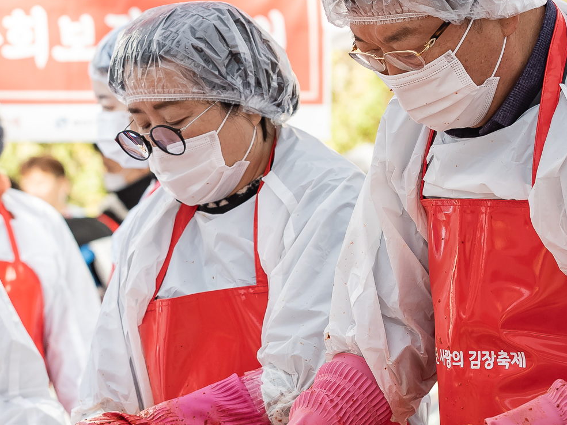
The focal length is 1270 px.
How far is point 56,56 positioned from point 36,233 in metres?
1.42

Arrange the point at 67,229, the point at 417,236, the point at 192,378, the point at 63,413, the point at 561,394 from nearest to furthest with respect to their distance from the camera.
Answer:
the point at 561,394 < the point at 417,236 < the point at 192,378 < the point at 63,413 < the point at 67,229

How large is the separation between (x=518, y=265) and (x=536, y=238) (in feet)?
0.21

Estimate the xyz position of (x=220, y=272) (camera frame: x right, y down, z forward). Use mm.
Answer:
(-159, 153, 3224)

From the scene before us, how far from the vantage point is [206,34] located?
10.3ft

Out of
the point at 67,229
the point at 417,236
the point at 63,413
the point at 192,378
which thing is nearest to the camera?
the point at 417,236

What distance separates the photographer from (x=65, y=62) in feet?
20.7

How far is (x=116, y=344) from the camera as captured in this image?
3.36 m

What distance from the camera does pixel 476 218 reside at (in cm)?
252

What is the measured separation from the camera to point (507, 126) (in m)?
2.54

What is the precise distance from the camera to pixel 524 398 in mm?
2495

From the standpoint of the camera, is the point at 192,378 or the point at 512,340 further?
the point at 192,378

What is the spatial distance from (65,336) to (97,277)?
1.13 m

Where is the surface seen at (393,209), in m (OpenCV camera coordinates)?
(0.24, -0.01, 2.71)

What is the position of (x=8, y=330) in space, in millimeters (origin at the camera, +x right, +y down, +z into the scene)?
(-806, 347, 3721)

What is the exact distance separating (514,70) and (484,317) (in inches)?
19.7

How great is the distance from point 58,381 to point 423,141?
2.57 meters

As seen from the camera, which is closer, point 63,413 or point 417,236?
point 417,236

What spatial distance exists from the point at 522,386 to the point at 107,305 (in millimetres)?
1319

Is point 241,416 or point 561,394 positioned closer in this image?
point 561,394

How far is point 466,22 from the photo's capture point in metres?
2.48

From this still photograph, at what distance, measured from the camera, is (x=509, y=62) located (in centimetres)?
254

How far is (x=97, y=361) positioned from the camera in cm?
337
